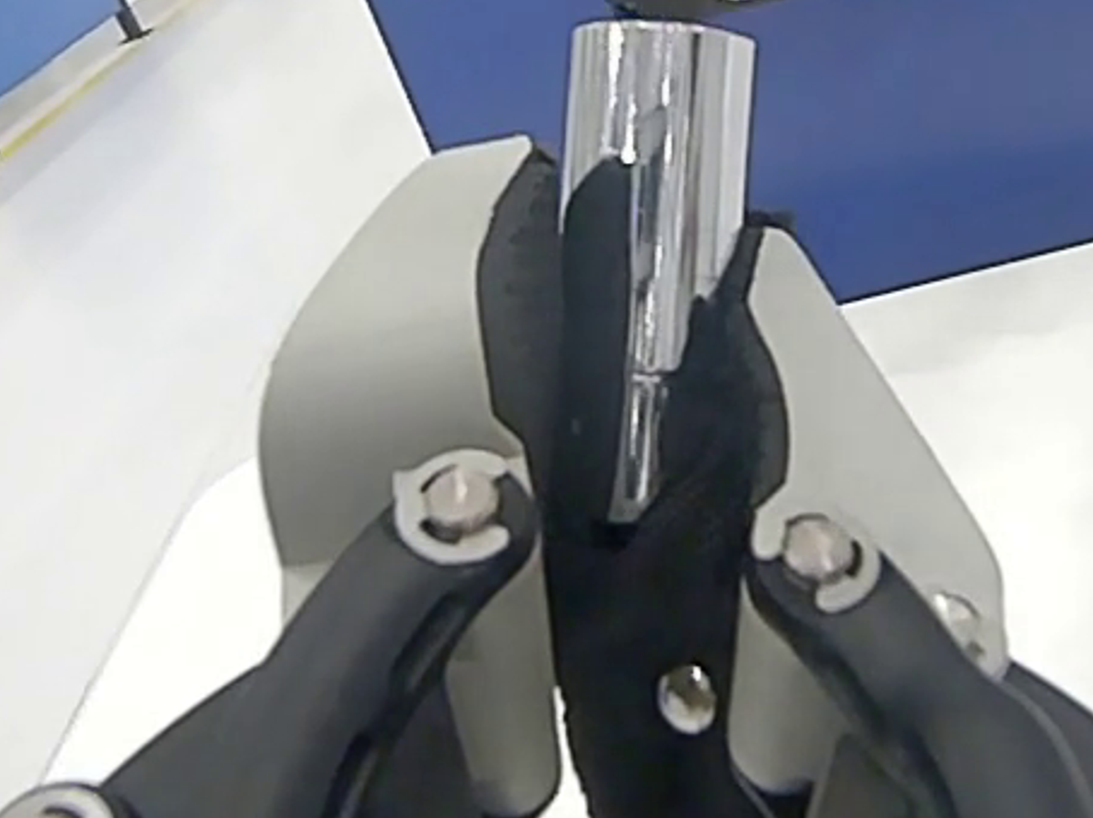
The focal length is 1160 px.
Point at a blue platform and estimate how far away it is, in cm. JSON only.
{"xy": [971, 107], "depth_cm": 59.0}
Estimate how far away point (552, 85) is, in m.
0.626
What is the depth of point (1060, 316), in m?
0.531
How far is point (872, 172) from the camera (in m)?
0.613
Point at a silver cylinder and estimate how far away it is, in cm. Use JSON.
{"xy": [660, 97], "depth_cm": 12.1}
